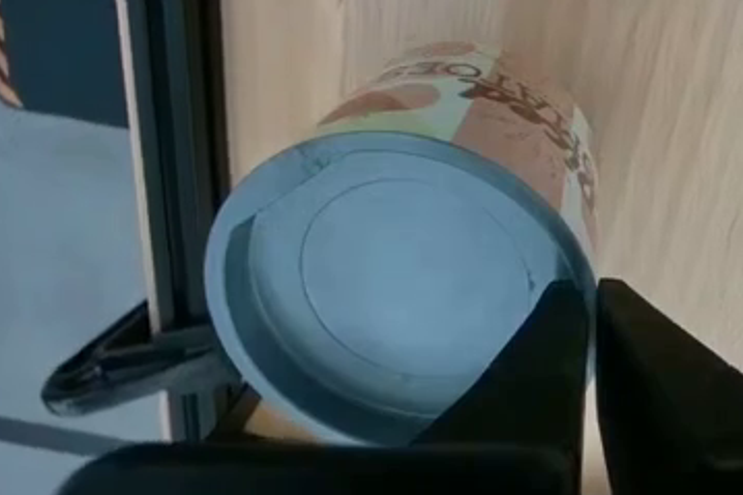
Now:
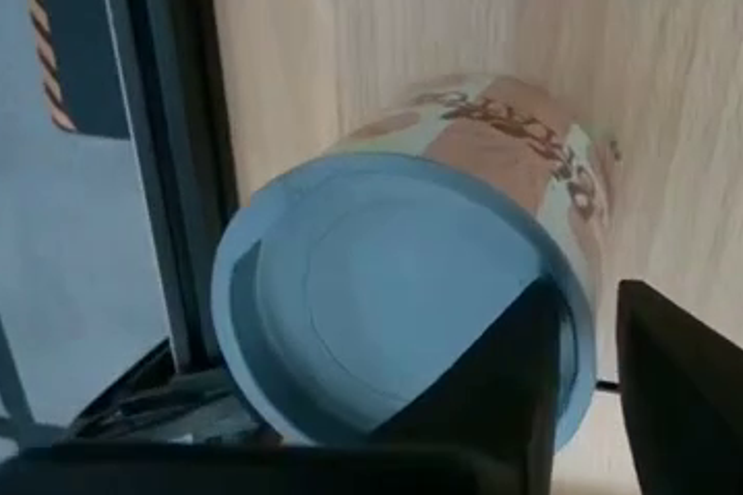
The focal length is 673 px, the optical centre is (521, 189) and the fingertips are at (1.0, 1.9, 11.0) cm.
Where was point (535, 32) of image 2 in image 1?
[523, 23]
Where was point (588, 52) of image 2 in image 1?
[569, 46]
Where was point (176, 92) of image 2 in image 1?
[181, 48]
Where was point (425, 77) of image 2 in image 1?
[427, 43]
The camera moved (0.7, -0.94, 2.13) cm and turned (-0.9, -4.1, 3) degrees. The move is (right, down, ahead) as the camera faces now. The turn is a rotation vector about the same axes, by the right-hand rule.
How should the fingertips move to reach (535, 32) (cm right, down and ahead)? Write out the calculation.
Same point in image 1: (523, 23)
Lens distortion: small
Corrected for the turn = (523, 23) rotated by (0.9, 4.1, -3) degrees = (562, 10)
Disparity in x = 562 − 535 = 27 px
Pixels from centre = 562 − 521 = 41 px
Depth = (focal length × move right − pixels from centre × move ahead) / disparity = (673 × 0.7 − 41 × 2.13) / 27 = (471.1 − 87.33) / 27 = 383.77 / 27 = 14.2 cm
Right of the camera = (x − centre x) × depth / focal length = (535 − 521) × 14.2 / 673 = 0.3 cm
Down from the camera = (y − centre y) × depth / focal length = (32 − 189) × 14.2 / 673 = -3.3 cm
Offset = (right, down, depth) − fingertips = (0.3, -3.3, 14.2) − (1.0, 1.9, 11.0) = (-0.7, -5.2, 3.2) cm
Between the fingers? no
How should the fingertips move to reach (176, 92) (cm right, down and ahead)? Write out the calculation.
Same point in image 1: (181, 48)
Lens distortion: small
Corrected for the turn = (181, 48) rotated by (0.9, 4.1, -3) degrees = (232, 58)
Disparity in x = 232 − 176 = 56 px
Pixels from centre = 232 − 521 = -289 px
Depth = (focal length × move right − pixels from centre × move ahead) / disparity = (673 × 0.7 − (-289) × 2.13) / 56 = (471.1 − (-615.57)) / 56 = 1086.67 / 56 = 19.4 cm
Right of the camera = (x − centre x) × depth / focal length = (176 − 521) × 19.4 / 673 = -9.9 cm
Down from the camera = (y − centre y) × depth / focal length = (92 − 189) × 19.4 / 673 = -2.8 cm
Offset = (right, down, depth) − fingertips = (-9.9, -2.8, 19.4) − (1.0, 1.9, 11.0) = (-10.9, -4.7, 8.4) cm
Between the fingers? no
